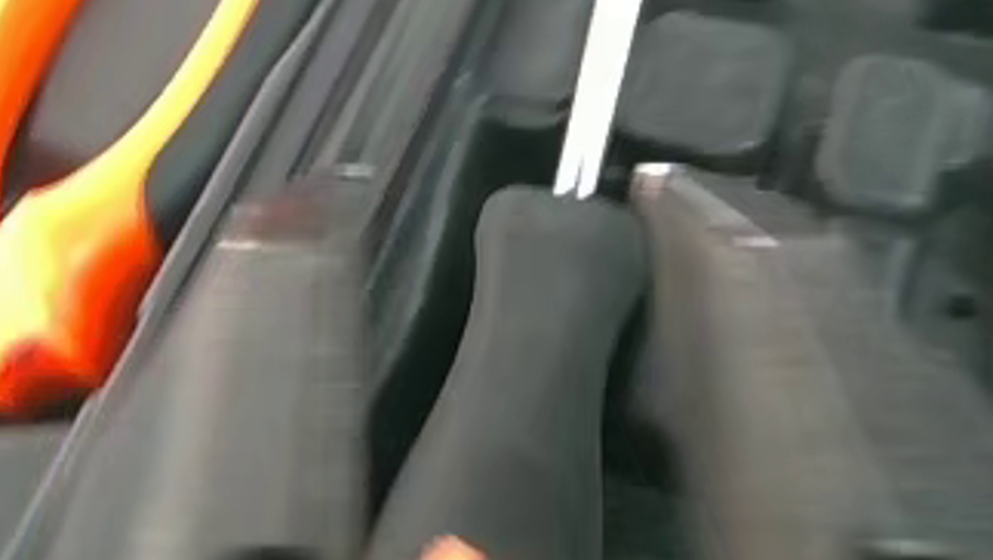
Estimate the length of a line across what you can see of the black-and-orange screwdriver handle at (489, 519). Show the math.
Actual size ≈ 2.0 cm
Opposite edges: (386, 504), (596, 535)
Size in pixels = sqrt((596 - 386)^2 + (535 - 504)^2) = 212 px
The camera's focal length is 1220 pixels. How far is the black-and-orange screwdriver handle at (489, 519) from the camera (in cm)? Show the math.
Distance = focal length * actual size / size in pixels = 1220 * 2.0 / 212 = 11.5 cm
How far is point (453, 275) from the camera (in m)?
0.134
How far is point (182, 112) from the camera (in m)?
0.147
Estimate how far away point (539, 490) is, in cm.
11.3
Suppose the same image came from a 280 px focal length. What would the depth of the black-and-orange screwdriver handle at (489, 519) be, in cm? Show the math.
Distance = focal length * actual size / size in pixels = 280 * 2.0 / 212 = 2.6 cm
